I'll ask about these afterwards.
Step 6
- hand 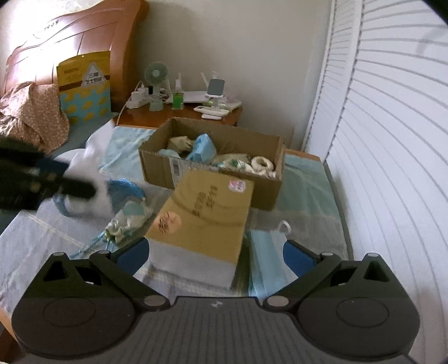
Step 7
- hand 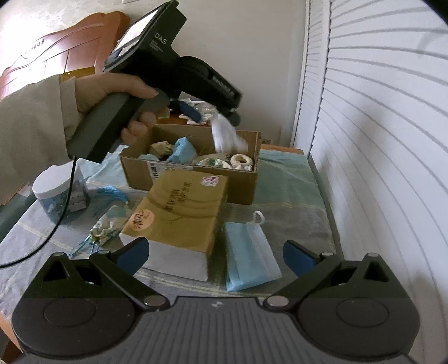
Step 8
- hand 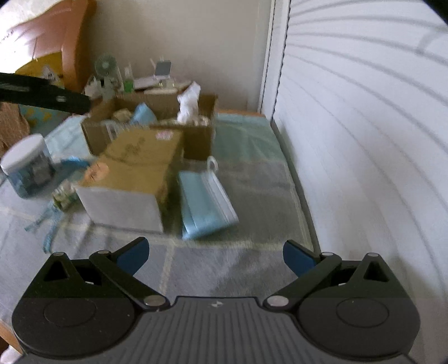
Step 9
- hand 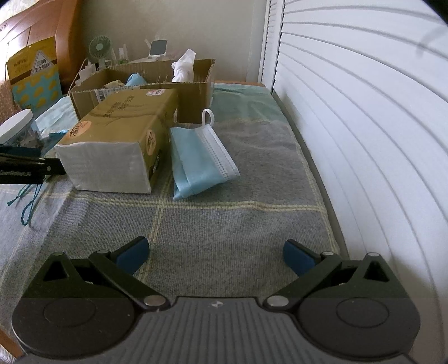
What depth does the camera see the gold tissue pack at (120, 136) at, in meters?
0.152
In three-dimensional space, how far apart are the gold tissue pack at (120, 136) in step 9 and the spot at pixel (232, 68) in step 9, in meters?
0.912
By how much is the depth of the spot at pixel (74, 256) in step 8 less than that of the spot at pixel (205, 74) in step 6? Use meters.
0.698
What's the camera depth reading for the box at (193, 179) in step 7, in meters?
0.272
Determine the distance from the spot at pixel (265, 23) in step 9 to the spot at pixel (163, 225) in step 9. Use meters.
0.920
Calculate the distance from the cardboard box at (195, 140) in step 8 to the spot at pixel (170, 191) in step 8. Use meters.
0.100
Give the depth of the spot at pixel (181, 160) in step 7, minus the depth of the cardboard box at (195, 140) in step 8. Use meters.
0.063
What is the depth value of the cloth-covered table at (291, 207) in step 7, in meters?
0.312
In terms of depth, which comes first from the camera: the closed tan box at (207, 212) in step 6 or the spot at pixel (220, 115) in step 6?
closed tan box at (207, 212) in step 6
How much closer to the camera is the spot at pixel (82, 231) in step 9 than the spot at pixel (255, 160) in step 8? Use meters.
0.167
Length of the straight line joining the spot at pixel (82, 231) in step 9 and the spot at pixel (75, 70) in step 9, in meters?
0.949
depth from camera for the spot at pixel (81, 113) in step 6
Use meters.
0.723
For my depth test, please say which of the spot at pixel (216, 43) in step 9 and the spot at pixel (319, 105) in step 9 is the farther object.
spot at pixel (216, 43) in step 9
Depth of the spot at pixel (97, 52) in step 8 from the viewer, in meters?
0.759
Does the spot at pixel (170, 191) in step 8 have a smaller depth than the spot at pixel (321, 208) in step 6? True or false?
True.
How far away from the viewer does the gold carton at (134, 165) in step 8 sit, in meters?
0.209
